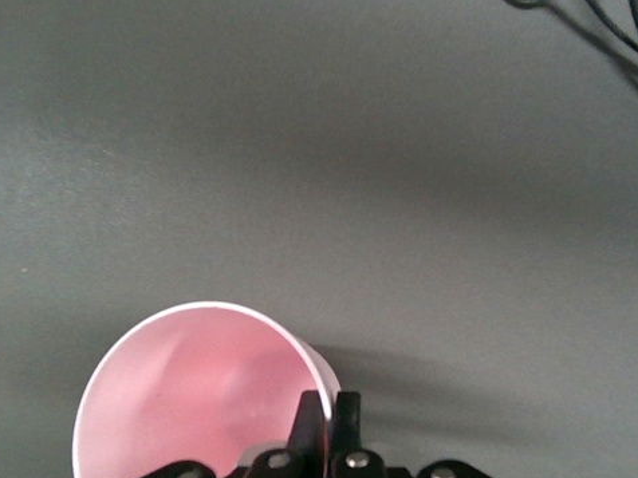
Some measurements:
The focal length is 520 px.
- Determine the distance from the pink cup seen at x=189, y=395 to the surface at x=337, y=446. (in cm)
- 8.2 cm
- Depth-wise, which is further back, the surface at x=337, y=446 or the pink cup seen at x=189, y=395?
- the pink cup seen at x=189, y=395
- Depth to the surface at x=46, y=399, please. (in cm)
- 24.2 cm
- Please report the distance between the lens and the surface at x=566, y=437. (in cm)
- 22.3 cm
